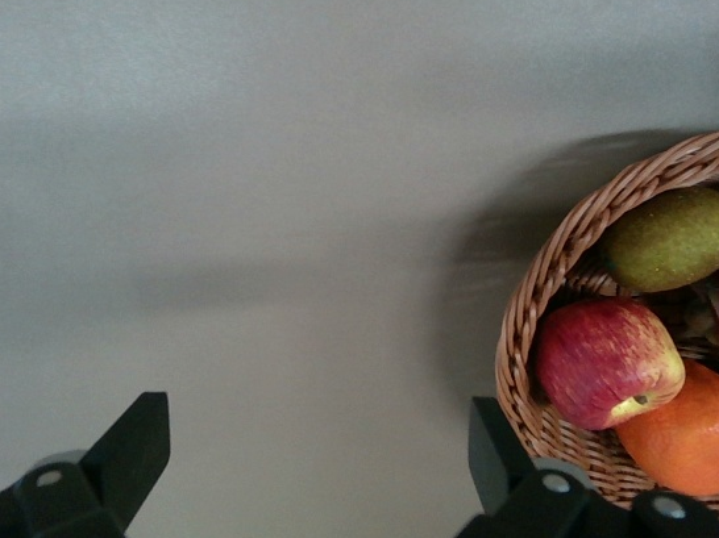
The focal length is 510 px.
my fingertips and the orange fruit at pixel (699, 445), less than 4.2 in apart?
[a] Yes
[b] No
[b] No
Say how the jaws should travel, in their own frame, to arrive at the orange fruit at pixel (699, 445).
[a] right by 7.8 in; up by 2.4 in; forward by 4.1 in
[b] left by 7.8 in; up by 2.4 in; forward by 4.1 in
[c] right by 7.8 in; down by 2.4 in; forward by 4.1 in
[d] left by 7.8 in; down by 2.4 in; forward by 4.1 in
[c] right by 7.8 in; down by 2.4 in; forward by 4.1 in
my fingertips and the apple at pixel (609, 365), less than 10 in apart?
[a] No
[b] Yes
[b] Yes
